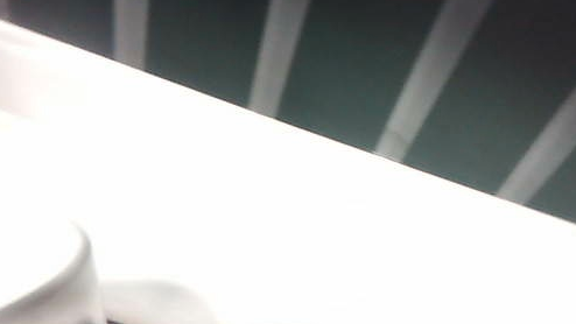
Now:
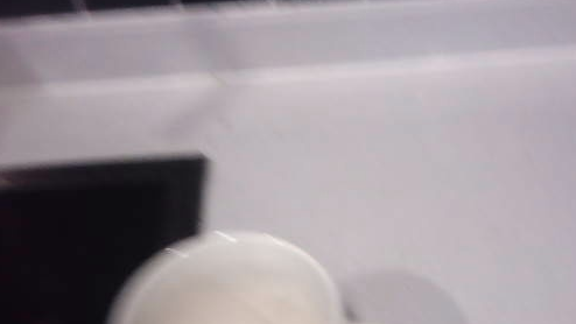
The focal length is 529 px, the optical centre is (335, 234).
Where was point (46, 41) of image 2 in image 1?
[53, 76]
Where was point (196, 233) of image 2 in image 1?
out of view
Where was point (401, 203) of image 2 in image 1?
out of view
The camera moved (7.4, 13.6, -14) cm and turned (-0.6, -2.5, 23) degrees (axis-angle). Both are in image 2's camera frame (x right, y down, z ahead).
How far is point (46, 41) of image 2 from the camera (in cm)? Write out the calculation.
Same point in image 1: (53, 76)
Lens distortion: small
Without the rotation = (53, 76) rotated by (0.6, 2.5, -23) degrees = (42, 190)
Parallax in y = 190 - 41 = 149 px
Pixels from centre = 190 - 234 = -44 px
Depth = (focal length * move down - pixels from centre * move ahead) / parallax = (529 * 13.6 - (-44) * (-14)) / 149 = (7194.4 - 616) / 149 = 6578.4 / 149 = 44.2 cm
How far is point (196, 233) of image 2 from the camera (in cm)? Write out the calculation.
Same point in image 1: out of view, so can't triangulate
Depth by eye: about 34.7 cm
